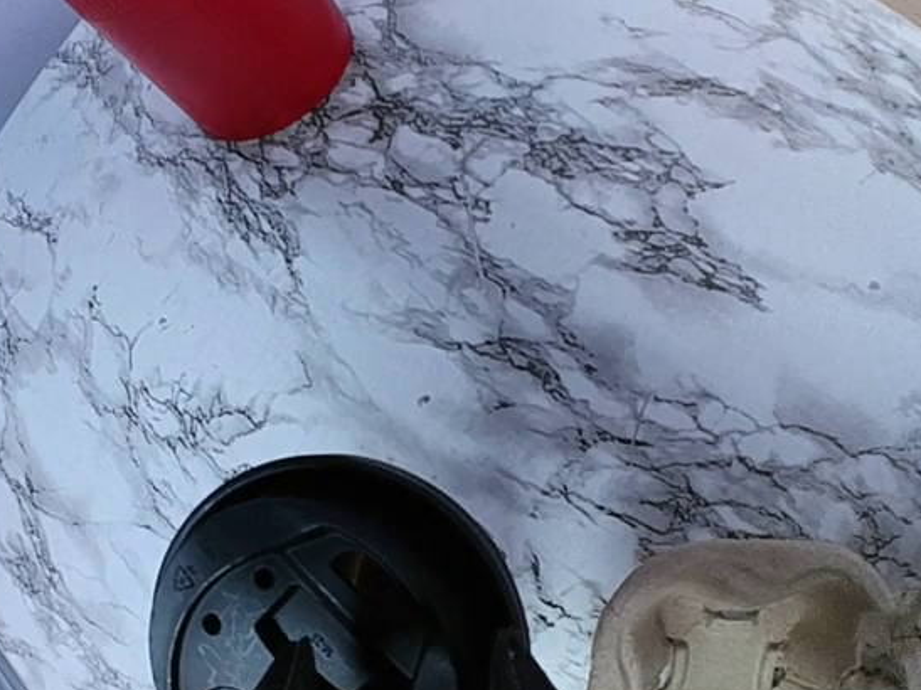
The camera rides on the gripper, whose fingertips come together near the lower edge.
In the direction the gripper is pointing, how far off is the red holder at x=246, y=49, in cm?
Depth-wise, along the approach, the red holder lies in front of the fingers by 21.4 cm.
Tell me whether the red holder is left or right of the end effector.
To center on the red holder, the arm must translate left.
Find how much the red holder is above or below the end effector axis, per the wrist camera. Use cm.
The gripper's vertical error to the red holder, expressed in its own frame, is 11.9 cm up.
